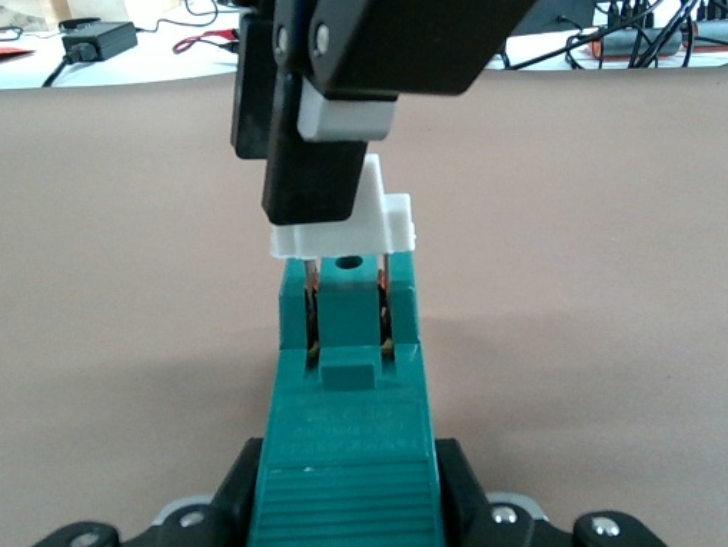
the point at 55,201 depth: 335mm
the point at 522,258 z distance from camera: 256mm
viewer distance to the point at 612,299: 227mm
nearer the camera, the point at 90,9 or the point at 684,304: the point at 684,304
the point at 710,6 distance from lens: 609mm
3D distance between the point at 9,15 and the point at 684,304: 1024mm
